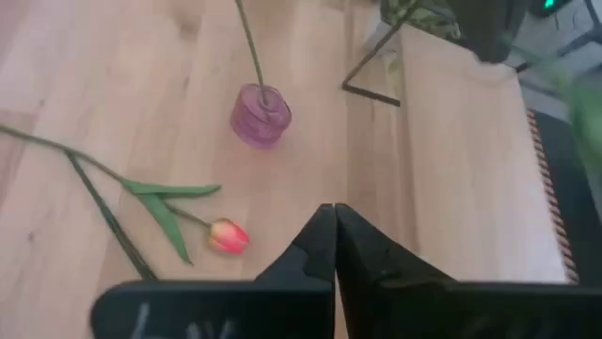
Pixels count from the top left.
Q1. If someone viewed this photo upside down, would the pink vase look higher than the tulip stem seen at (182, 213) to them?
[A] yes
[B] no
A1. B

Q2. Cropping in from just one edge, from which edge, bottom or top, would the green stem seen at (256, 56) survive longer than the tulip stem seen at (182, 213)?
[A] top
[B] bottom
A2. B

